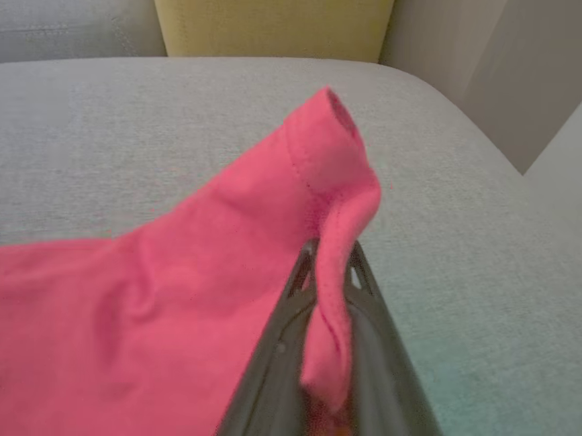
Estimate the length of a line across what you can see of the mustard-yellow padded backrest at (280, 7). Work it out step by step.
Actual size ≈ 30.2 cm
Edges: (157, 7), (391, 7)
Size in the image = 391 − 157 = 234 px
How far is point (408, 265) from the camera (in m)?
0.18
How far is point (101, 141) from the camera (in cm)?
20.0
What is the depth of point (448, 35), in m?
0.40
